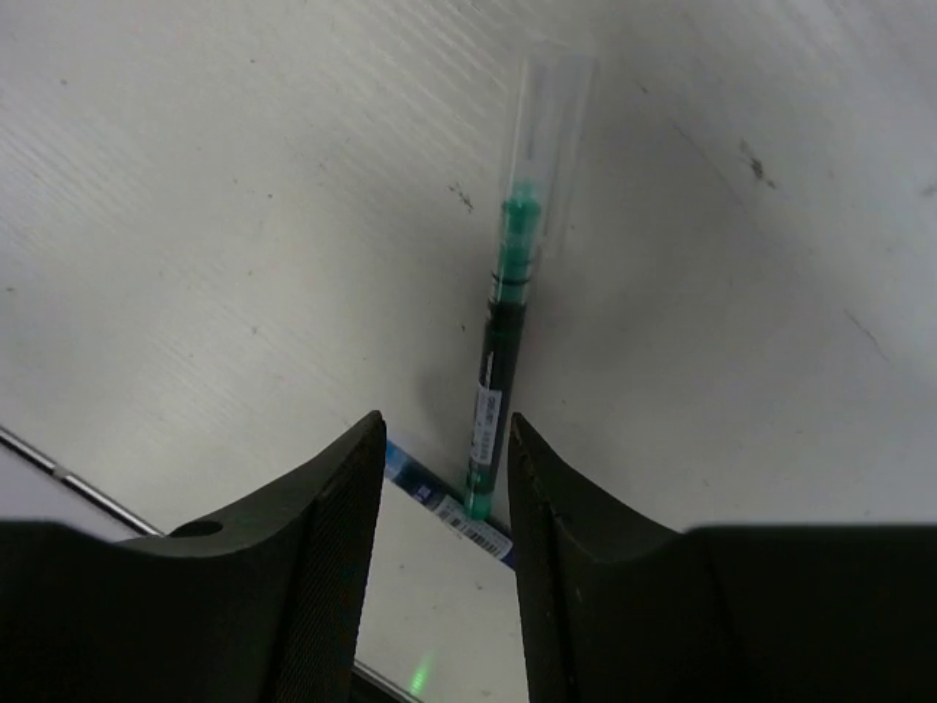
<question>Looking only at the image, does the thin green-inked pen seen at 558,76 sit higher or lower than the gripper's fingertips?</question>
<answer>Higher.</answer>
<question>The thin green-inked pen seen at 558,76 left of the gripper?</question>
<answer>No.</answer>
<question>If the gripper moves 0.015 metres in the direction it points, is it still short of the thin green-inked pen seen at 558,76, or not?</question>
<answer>Yes.</answer>
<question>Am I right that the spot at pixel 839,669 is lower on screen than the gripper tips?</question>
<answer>Yes.</answer>
